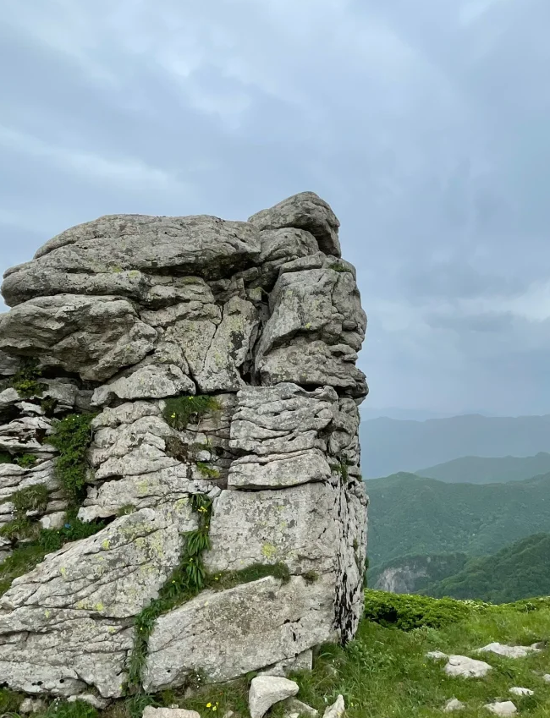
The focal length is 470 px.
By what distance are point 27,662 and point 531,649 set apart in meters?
16.7

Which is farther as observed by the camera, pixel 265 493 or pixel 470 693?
pixel 265 493

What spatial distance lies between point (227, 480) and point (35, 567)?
268 inches

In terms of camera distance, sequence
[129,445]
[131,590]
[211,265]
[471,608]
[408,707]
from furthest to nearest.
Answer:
[471,608] > [211,265] > [129,445] > [131,590] > [408,707]

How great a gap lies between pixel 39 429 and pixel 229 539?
8.95m

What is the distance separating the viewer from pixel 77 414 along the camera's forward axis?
62.8 ft

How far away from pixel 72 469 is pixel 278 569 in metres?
8.58

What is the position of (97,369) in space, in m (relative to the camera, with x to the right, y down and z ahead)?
(-7.18, 0.45, 19.09)

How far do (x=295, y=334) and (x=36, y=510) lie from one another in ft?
39.3

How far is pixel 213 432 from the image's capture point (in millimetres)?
18373

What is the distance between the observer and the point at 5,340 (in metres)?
19.4

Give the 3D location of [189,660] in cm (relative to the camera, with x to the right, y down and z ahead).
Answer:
(-251, 877, 1336)

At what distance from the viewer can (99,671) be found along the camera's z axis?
13.2 meters

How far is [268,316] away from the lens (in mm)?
21742

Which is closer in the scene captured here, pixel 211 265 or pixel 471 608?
pixel 211 265

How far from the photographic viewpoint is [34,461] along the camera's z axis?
17923 millimetres

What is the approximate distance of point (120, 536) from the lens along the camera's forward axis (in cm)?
1517

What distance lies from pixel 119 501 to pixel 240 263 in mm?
11451

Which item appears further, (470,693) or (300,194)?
(300,194)

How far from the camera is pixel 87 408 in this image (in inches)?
768

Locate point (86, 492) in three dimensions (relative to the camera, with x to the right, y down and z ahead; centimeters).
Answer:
(-708, 505, 1754)

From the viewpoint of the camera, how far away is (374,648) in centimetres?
1634

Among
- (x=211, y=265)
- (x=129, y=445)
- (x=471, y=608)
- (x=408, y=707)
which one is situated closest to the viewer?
(x=408, y=707)
